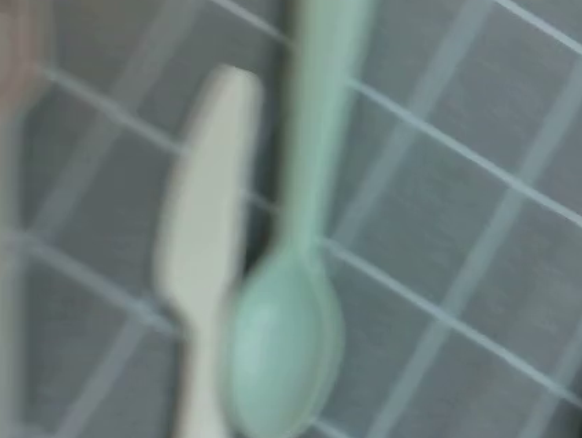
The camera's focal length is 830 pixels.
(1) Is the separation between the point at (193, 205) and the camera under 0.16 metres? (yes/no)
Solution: no
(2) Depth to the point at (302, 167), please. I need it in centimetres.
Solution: 26.8
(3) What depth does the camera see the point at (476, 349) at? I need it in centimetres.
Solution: 26.4
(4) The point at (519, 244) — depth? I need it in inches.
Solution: 10.7
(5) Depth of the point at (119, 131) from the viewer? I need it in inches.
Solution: 11.0
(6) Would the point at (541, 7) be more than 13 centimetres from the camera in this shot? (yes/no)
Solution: yes
